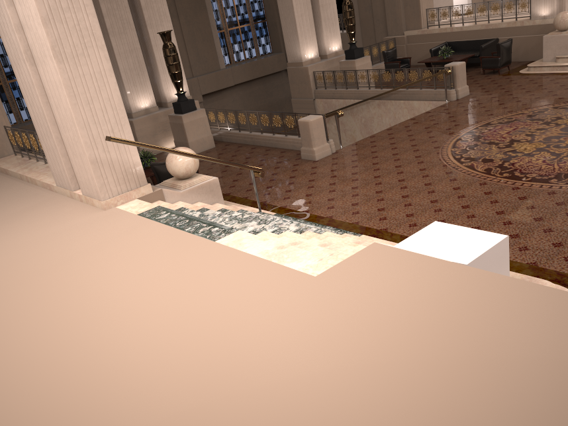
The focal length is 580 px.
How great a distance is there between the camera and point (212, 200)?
29.5 feet

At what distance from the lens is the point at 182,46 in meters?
22.9

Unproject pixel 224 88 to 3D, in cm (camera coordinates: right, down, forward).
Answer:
(-238, -495, 2391)

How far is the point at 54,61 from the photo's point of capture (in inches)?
287

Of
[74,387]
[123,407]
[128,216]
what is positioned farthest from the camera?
[128,216]

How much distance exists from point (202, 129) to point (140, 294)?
31.1ft

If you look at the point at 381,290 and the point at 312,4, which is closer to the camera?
the point at 381,290

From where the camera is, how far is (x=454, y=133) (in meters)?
11.8

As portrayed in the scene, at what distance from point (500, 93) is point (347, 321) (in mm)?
11713

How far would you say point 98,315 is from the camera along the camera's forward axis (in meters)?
5.05

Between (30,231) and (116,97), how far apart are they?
208 centimetres

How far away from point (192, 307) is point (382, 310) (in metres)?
1.61

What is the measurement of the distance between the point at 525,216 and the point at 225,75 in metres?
18.1

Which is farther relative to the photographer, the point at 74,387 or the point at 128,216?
the point at 128,216

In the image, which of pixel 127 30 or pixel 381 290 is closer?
pixel 381 290

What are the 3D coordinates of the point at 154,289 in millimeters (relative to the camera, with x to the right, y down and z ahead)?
(-1185, 702, 5325)

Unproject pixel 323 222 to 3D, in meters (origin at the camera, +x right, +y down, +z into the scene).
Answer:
(0.59, 0.15, 8.68)

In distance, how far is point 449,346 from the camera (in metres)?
3.68

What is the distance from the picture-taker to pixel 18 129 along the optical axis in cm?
1140

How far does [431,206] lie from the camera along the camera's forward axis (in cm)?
850

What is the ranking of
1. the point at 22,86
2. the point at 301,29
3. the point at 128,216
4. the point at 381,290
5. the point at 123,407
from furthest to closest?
the point at 301,29
the point at 22,86
the point at 128,216
the point at 381,290
the point at 123,407

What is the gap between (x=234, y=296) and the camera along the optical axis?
4.91m

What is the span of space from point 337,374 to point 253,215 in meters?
4.72
